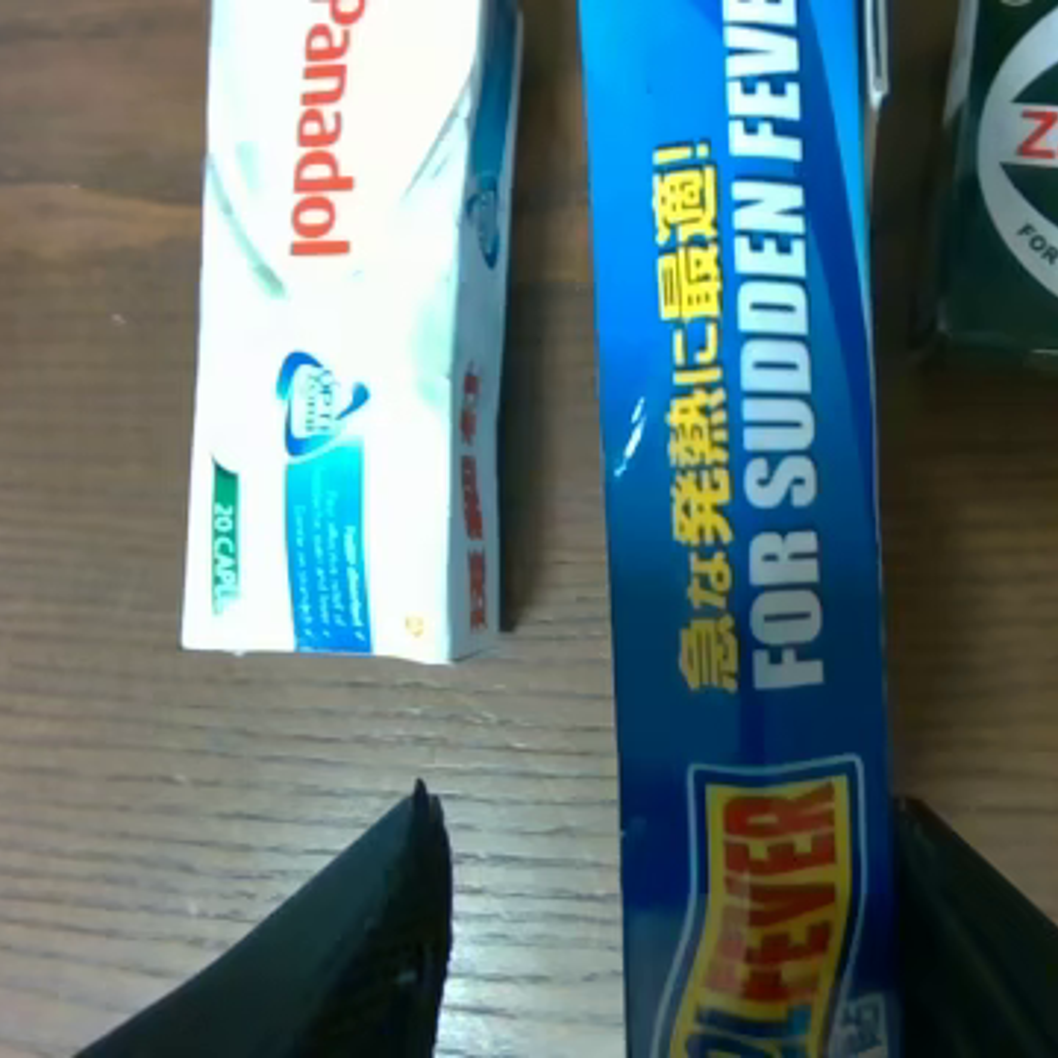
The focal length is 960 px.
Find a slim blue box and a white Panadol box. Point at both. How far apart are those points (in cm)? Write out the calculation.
Slim blue box: at (724, 77), depth: about 7.4 cm
White Panadol box: at (365, 86), depth: about 15.9 cm
Gap across the image: about 6.7 cm
Depth gap = 15.9 - 7.4 = 8.5 cm
Total distance = sqrt(gap across the image^2 + depth gap^2) = sqrt(6.7^2 + 8.5^2) = 10.8 cm
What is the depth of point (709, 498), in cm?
7.3
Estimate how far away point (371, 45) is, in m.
0.16
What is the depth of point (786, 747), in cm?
7.2
